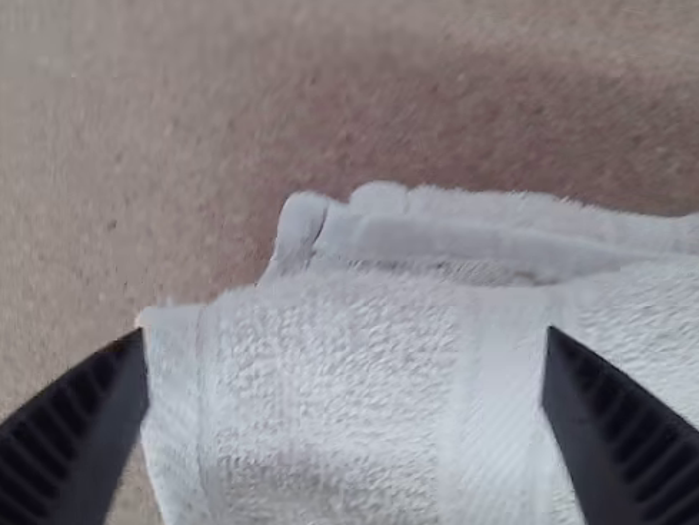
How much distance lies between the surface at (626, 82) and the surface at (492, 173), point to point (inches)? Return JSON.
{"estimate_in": 1.9}
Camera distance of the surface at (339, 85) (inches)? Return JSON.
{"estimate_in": 8.2}
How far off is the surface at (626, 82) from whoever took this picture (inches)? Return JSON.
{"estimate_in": 8.2}
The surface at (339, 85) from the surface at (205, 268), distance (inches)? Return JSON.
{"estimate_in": 2.4}
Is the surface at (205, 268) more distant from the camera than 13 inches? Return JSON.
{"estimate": false}
